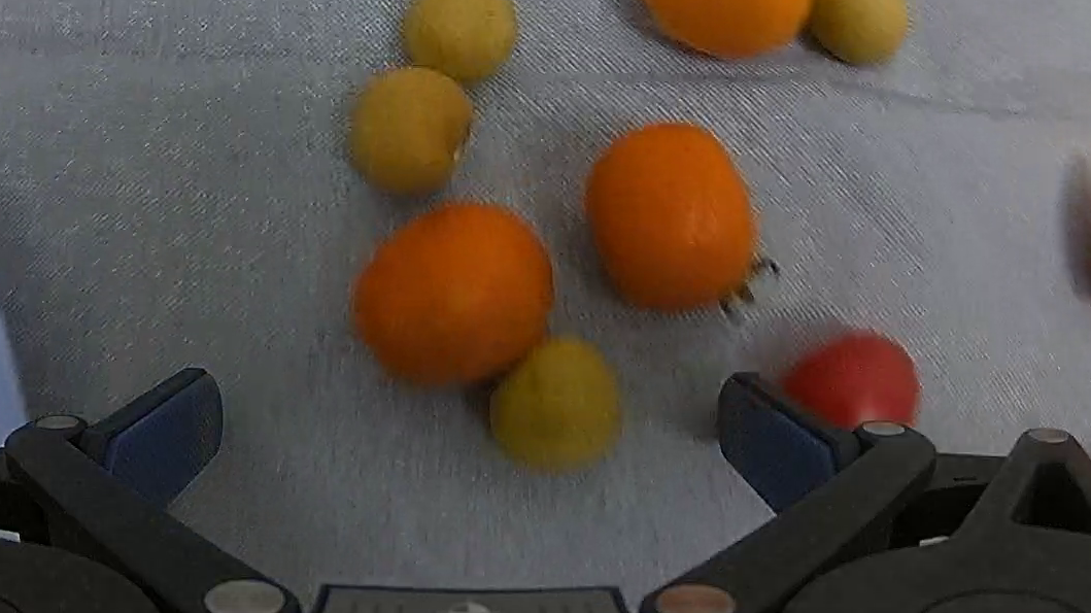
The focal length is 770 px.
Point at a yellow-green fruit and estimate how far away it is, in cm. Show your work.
Location: (555, 404)
Endpoints: (510, 457), (609, 368)
Size in the image = sqrt((609 - 510)^2 + (457 - 368)^2) = 133 px
Actual size ≈ 2.6 cm
Depth = focal length * actual size / size in the image = 770 * 2.6 / 133 = 15.1 cm
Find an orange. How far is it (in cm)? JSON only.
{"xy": [452, 294], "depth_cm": 13.7}
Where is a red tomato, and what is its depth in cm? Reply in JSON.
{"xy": [852, 381], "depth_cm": 13.9}
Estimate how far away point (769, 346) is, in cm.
16.0
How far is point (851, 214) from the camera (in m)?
0.169
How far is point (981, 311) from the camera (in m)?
0.162
